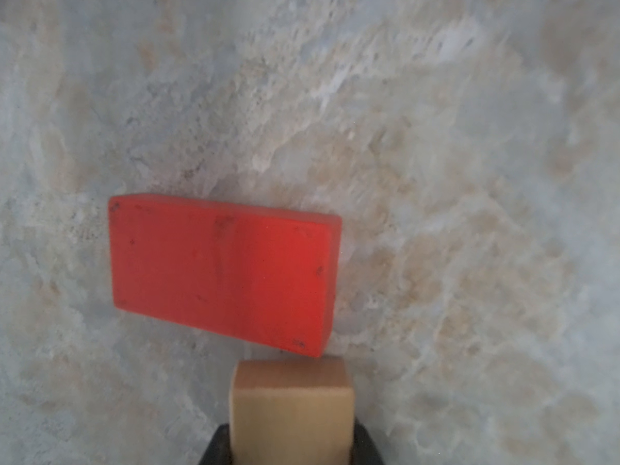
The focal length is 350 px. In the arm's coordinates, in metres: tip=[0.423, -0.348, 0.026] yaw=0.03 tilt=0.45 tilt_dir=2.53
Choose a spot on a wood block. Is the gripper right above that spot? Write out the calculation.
Wood block: at (294, 397)
Where the gripper would land: (293, 437)
Error right in the picture ≈ 0.005 m
Error up in the picture ≈ 0.020 m
Picture right, in the arm's axes = (cos(yaw), sin(yaw)) = (cos(0.03), sin(0.03)) = (1.000, 0.030)
Picture up, in the arm's axes = (-sin(yaw), cos(yaw)) = (-0.030, 1.000)
Move = error right × picture right + error up × picture up = 0.005 × (1.000, 0.030) + 0.020 × (-0.030, 1.000) = (0.004, 0.020) m
New position = tip + move = (0.423, -0.348) + (0.004, 0.020) = (0.427, -0.328) m
Length of the move = √(0.004² + 0.020²) = 0.02040 m
Lined up (within 0.02 m)? 0.02040 ≥ 0.02, so no
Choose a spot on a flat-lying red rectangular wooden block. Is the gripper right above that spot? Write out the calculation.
Flat-lying red rectangular wooden block: at (232, 270)
Where the gripper would land: (293, 437)
Error right in the picture ≈ -0.013 m
Error up in the picture ≈ 0.045 m
Picture right, in the arm's axes = (cos(yaw), sin(yaw)) = (cos(0.03), sin(0.03)) = (1.000, 0.030)
Picture up, in the arm's axes = (-sin(yaw), cos(yaw)) = (-0.030, 1.000)
Move = error right × picture right + error up × picture up = -0.013 × (1.000, 0.030) + 0.045 × (-0.030, 1.000) = (-0.014, 0.045) m
New position = tip + move = (0.423, -0.348) + (-0.014, 0.045) = (0.409, -0.303) m
Length of the move = √((-0.014)² + 0.045²) = 0.047 m
Lined up (within 0.02 m)? 0.047 ≥ 0.02, so no
